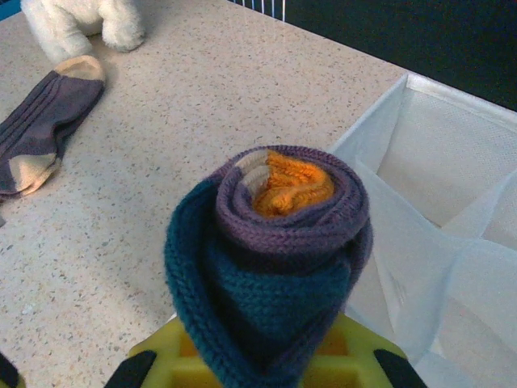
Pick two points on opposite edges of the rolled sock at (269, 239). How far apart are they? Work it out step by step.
True size ≈ 5.4 cm
Opposite edges: (202, 357), (320, 151)
Size in the image = √((320 - 202)² + (357 - 151)²) = 237 px
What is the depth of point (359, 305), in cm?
22.6
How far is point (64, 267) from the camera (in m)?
0.256
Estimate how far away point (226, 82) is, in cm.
36.3
